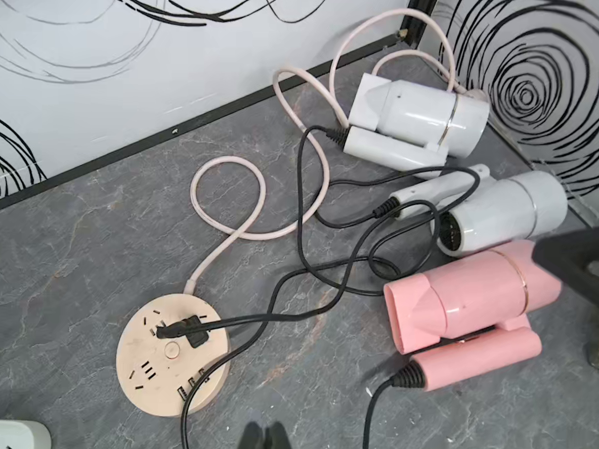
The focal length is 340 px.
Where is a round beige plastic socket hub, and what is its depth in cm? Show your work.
Location: (162, 367)
Endpoints: (128, 321), (199, 375)
Size in pixels = sqrt((199 - 128)**2 + (375 - 321)**2) = 89 px
Real size ~ 8.9 cm
Distance from the camera = focal length * real size / size in pixels = 340 * 8.9 / 89 = 34.0 cm
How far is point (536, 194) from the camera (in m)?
0.353
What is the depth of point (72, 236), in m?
0.415
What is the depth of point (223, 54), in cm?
46.7
